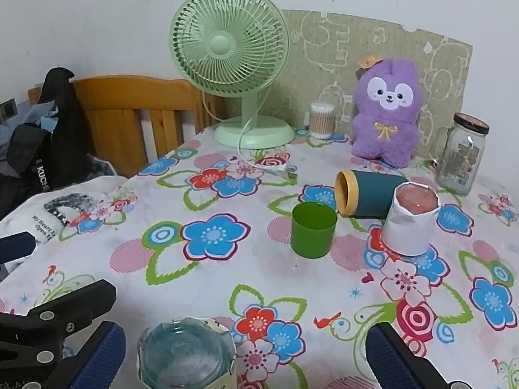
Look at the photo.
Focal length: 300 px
Ignore everything else; how wide is the green cup at [321, 216]? In centimetres, please. Just the number.
Answer: 4.7
Given the green cup at [321, 216] and the green fan at [228, 34], return the one closer to the camera.
Answer: green cup
Depth to the purple plush toy at [387, 94], please. In centimetres, please. Just the number.
Answer: 47.8
How long is it, the green cup at [321, 216]? In centimetres, please. Just the number.
Answer: 6.7
